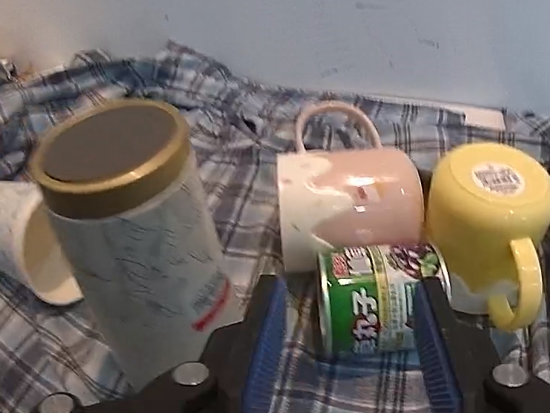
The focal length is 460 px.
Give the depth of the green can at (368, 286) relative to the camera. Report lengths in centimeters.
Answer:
24.1 centimeters
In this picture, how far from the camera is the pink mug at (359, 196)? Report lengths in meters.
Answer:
0.284 meters
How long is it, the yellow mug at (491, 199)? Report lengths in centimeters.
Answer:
10.1 centimeters
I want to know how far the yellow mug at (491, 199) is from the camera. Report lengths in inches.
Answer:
10.1 inches
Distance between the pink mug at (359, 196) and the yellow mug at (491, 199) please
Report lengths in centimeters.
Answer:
8.1 centimeters
